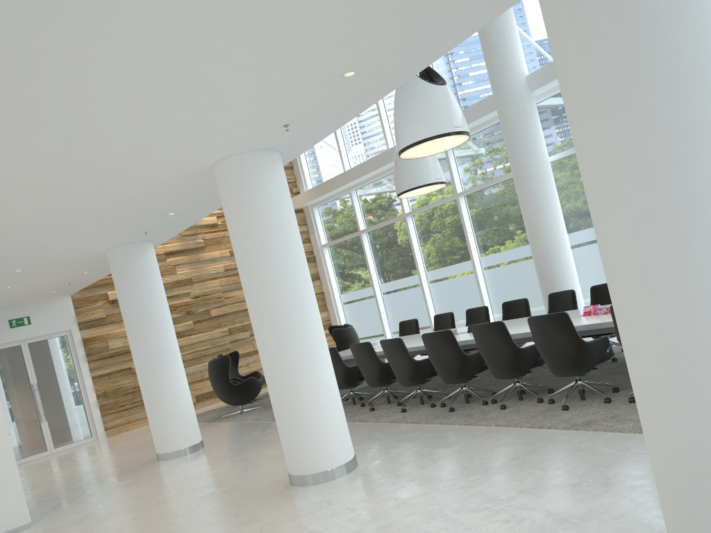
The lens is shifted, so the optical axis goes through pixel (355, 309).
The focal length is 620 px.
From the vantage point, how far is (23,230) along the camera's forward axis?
6481 millimetres

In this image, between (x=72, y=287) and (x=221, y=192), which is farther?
(x=72, y=287)

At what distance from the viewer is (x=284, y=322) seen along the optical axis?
5598 mm

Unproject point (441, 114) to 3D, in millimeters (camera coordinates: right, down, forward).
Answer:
(967, -2183, 6891)

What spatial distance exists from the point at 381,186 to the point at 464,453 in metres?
10.0

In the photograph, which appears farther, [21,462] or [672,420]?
[21,462]

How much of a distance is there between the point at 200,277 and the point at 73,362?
11.0 ft

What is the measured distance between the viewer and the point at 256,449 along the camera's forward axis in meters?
7.90

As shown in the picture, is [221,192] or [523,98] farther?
[523,98]

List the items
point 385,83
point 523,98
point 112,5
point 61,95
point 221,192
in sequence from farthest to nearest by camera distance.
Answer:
point 523,98 > point 221,192 > point 385,83 > point 61,95 > point 112,5

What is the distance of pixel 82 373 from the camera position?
1291 cm

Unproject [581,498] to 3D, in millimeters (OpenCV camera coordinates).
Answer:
(1416, 1188, 3857)

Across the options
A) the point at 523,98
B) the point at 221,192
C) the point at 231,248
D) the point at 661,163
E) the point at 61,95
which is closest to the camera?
the point at 661,163

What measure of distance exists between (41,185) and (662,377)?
4834 millimetres

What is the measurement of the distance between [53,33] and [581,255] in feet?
32.1

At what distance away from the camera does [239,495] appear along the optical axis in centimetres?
589

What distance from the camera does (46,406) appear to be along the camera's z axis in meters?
12.6

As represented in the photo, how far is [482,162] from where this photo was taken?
12.3 meters

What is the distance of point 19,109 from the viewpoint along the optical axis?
3.60m

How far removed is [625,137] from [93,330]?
41.4 ft

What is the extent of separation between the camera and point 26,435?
12295mm

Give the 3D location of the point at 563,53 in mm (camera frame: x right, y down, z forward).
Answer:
(900, -1109, 2666)

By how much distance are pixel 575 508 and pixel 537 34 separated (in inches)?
373
